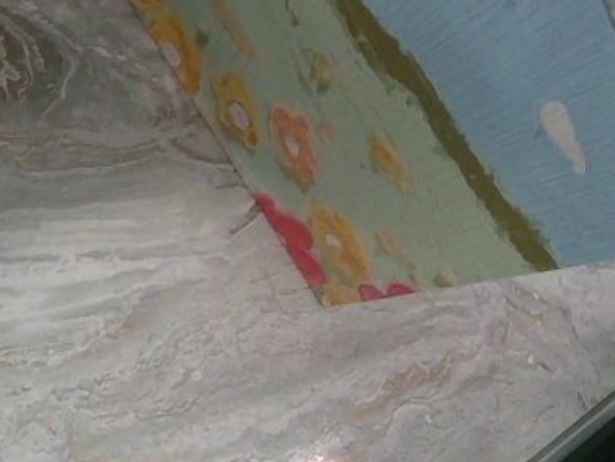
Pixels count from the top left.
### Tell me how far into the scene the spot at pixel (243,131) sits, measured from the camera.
roughly 29.3 cm

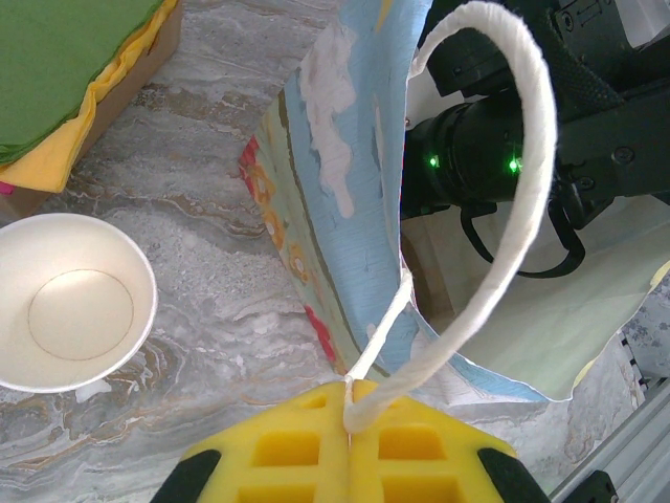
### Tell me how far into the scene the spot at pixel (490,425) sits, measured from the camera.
roughly 42.7 cm

